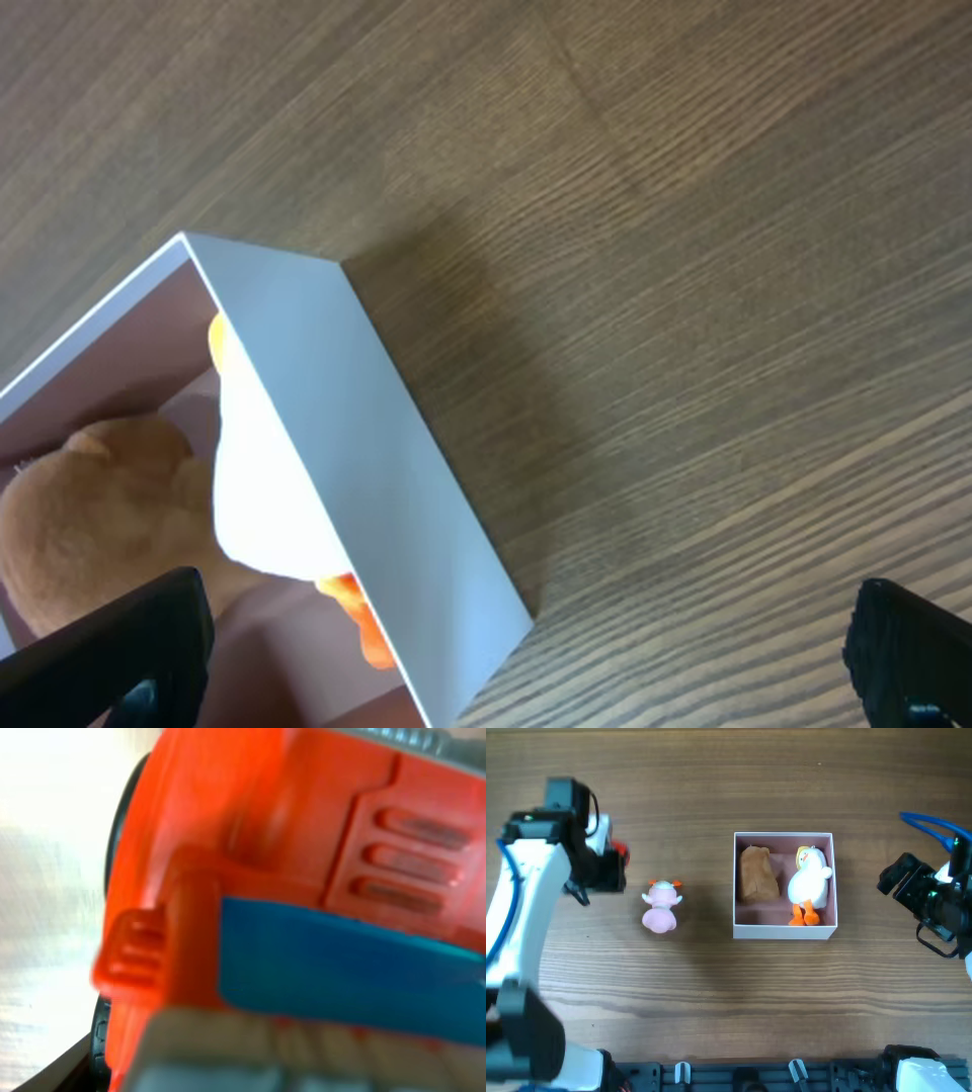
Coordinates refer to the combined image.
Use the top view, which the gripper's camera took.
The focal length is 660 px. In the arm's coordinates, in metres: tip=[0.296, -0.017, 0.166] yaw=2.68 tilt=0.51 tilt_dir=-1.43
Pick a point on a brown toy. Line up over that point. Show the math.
Brown toy: at (92, 515)
Spot straight below the gripper: (676, 442)
Gap right in the image ≈ -0.239 m
Gap up in the image ≈ -0.033 m
Image right, in the arm's axes = (cos(yaw), sin(yaw)) = (cos(2.68), sin(2.68)) = (-0.895, 0.445)
Image up, in the arm's axes = (-sin(yaw), cos(yaw)) = (-0.445, -0.895)
Move = gap right × image right + gap up × image up = -0.239 × (-0.895, 0.445) + (-0.033) × (-0.445, -0.895) = (0.229, -0.077) m
Target = tip + move = (0.296, -0.017) + (0.229, -0.077) = (0.525, -0.094) m
Distance to move = √(0.229² + (-0.077)²) = 0.242 m
Lined up before the move (within 0.02 m)? 0.242 ≥ 0.02, so no
